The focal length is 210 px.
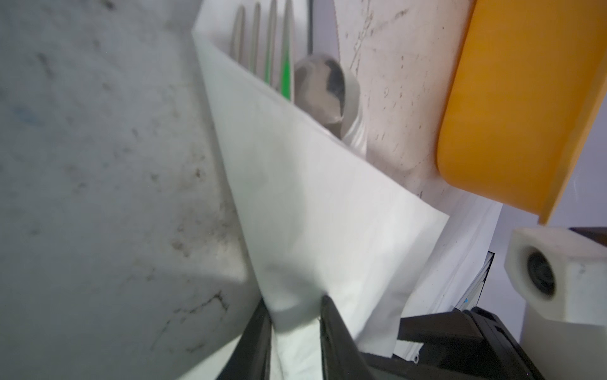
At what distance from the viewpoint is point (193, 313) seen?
3.00 inches

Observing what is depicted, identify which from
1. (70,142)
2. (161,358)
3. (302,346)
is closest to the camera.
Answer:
(70,142)

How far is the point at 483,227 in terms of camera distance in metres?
0.359

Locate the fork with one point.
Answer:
[286, 54]

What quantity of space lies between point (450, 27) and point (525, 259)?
5.16 inches

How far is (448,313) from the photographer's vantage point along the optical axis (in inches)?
5.65

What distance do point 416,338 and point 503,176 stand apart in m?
0.106

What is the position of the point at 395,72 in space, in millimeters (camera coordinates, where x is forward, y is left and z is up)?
(109, -50, 55)

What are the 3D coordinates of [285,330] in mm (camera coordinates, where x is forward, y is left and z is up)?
(97, 5, -61)

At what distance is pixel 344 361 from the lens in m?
0.061

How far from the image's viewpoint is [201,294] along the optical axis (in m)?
0.076

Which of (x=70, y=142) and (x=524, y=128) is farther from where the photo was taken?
(x=524, y=128)

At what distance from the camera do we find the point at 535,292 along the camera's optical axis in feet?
0.358

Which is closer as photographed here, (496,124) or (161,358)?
(161,358)

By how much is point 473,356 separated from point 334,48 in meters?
0.184

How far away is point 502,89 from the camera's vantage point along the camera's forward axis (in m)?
0.122

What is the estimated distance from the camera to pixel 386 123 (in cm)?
11.5

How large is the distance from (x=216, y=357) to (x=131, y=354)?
0.033 meters
